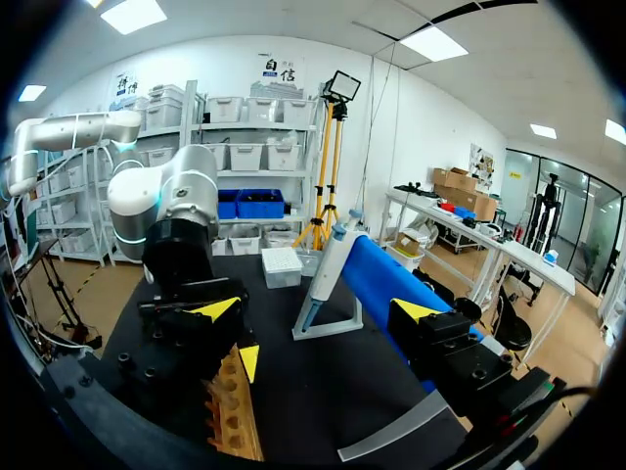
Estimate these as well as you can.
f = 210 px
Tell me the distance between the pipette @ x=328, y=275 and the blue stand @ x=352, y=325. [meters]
0.22
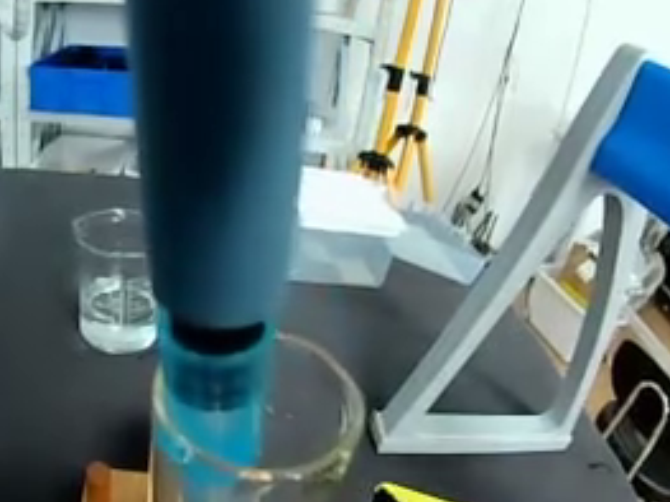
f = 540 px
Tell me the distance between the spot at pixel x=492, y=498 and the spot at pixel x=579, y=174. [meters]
0.20
